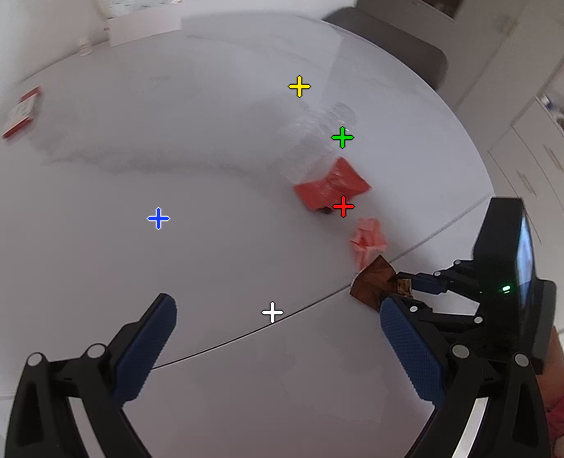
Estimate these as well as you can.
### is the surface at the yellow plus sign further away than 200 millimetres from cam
Yes.

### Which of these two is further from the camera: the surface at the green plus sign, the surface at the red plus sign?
The surface at the green plus sign.

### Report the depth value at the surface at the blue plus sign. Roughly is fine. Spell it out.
Two hundred forty-four millimetres.

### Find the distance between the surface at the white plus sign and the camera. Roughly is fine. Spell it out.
Two hundred twenty-six millimetres.

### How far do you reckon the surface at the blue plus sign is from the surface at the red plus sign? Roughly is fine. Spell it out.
Two hundred nine millimetres.

